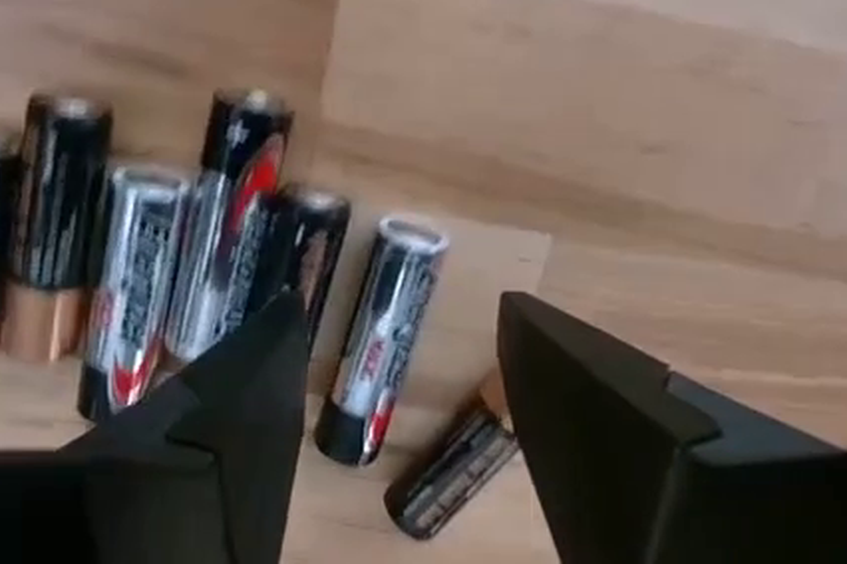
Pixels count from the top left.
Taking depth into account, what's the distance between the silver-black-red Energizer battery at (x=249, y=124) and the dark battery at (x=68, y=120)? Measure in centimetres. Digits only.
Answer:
3.0
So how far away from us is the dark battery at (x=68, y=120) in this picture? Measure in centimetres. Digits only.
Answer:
10.8
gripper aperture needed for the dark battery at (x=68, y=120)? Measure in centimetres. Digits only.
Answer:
1.4
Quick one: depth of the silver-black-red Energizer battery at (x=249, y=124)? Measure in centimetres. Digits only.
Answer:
11.1
